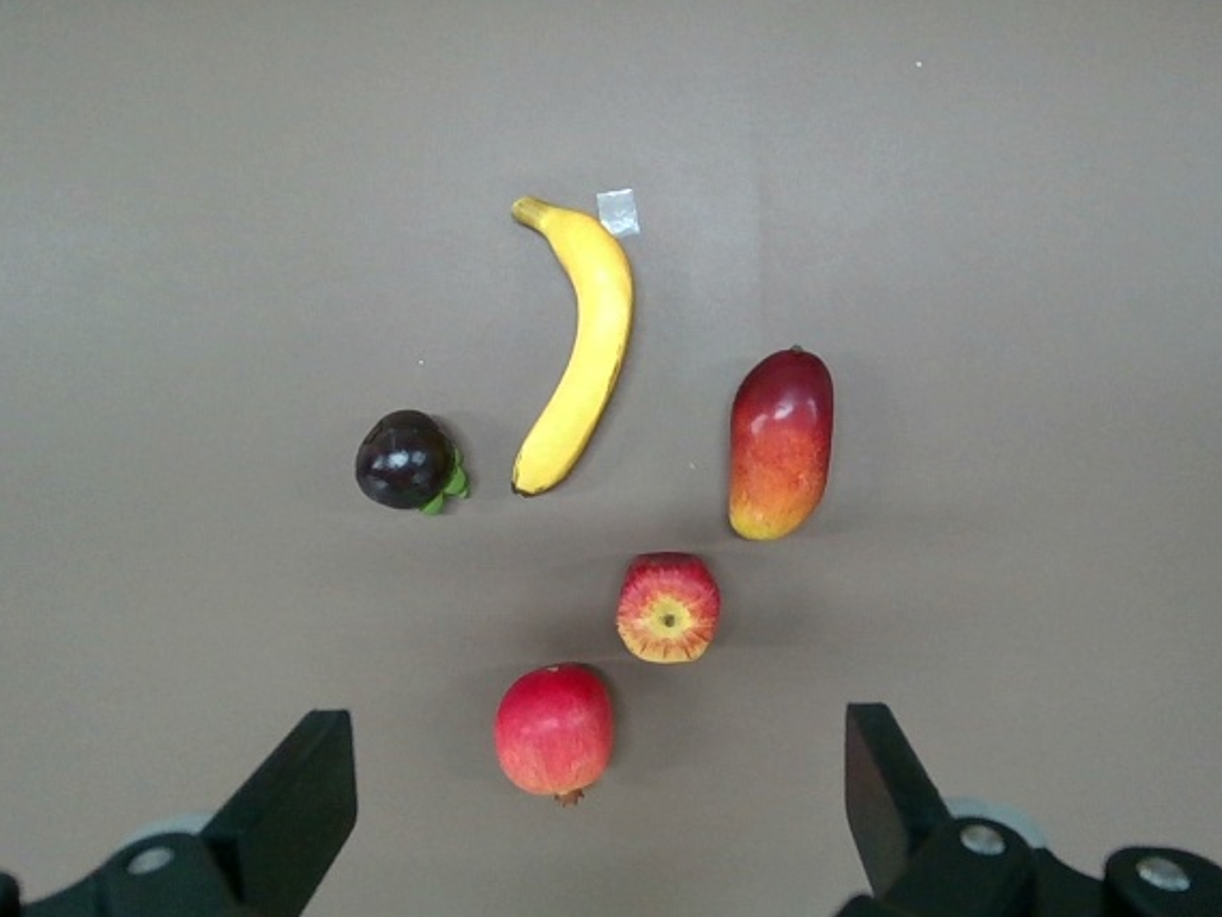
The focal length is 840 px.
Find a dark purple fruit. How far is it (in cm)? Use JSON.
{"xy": [409, 467], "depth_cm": 50.7}
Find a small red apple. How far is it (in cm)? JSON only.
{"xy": [666, 606], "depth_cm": 50.2}
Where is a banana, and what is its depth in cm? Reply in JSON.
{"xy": [591, 256], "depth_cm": 51.0}
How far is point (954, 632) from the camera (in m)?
0.561
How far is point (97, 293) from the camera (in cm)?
55.5
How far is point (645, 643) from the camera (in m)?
0.501
